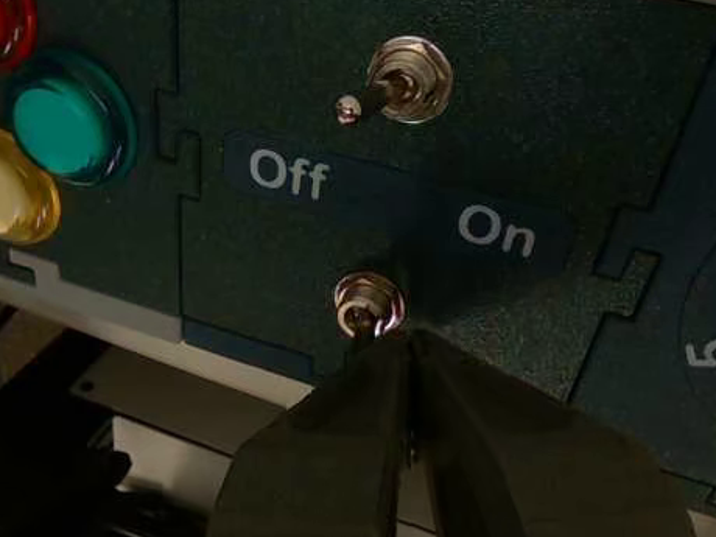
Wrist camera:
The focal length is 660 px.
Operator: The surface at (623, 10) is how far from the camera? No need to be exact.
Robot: 4 inches.
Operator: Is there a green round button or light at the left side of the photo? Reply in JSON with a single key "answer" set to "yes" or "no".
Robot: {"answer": "yes"}
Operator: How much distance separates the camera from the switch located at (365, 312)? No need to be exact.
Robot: 6 inches.
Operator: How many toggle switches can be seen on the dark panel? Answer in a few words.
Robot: Two toggle switches
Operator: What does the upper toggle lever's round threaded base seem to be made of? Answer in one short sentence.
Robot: It seems to be made of shiny metal.
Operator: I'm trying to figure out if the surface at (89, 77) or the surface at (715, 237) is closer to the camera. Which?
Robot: The surface at (715, 237).
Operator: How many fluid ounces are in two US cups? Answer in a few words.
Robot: 16 fluid ounces
